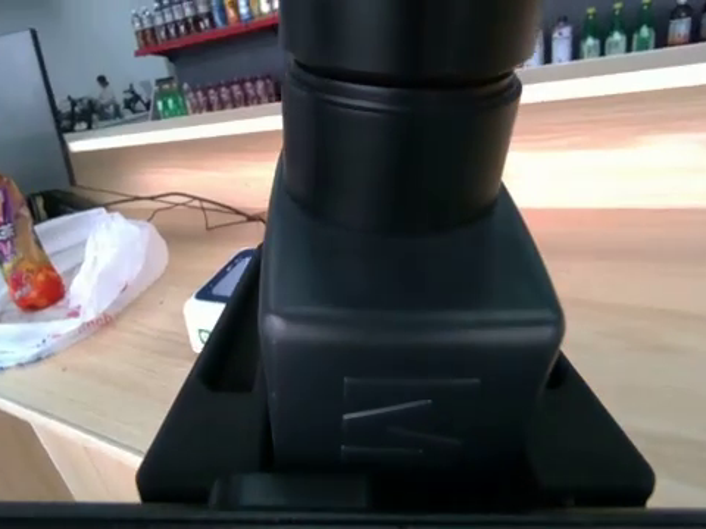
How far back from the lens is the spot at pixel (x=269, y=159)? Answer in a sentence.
The depth of the spot at pixel (x=269, y=159) is 795 mm.

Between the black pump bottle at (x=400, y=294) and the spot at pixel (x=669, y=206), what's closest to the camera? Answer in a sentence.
Of the black pump bottle at (x=400, y=294) and the spot at pixel (x=669, y=206), the camera is closer to the black pump bottle at (x=400, y=294).

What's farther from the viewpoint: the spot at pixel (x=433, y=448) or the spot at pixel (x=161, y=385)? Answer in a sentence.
Measured from the camera, the farther of the spot at pixel (x=433, y=448) and the spot at pixel (x=161, y=385) is the spot at pixel (x=161, y=385).

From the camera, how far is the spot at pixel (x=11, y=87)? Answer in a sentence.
From the viewpoint of this photo, the spot at pixel (x=11, y=87) is 832 mm away.

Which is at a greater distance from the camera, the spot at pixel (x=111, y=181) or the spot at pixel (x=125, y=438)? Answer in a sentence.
Between the spot at pixel (x=111, y=181) and the spot at pixel (x=125, y=438), the greater distance from the camera belongs to the spot at pixel (x=111, y=181).

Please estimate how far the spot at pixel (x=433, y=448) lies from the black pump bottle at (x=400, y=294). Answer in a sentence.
The black pump bottle at (x=400, y=294) lies at a distance from the spot at pixel (x=433, y=448) of about 23 mm.

